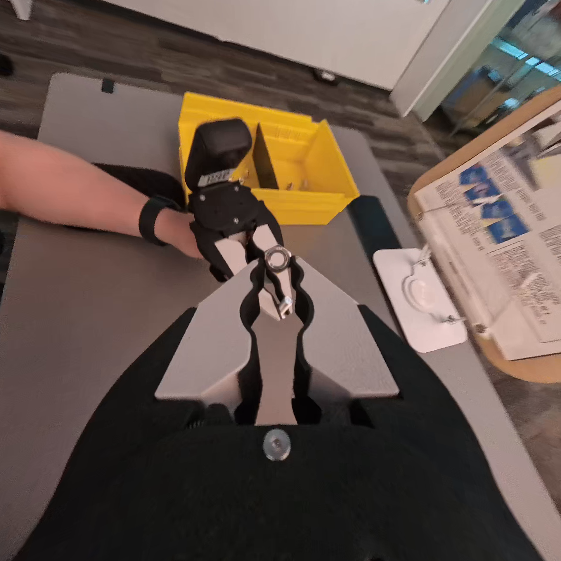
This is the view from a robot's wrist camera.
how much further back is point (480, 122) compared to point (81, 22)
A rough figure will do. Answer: 1.2 metres.
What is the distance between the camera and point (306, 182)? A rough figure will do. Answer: 0.5 metres.
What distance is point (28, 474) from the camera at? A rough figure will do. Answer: 0.2 metres.
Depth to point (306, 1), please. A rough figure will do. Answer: 2.0 metres.
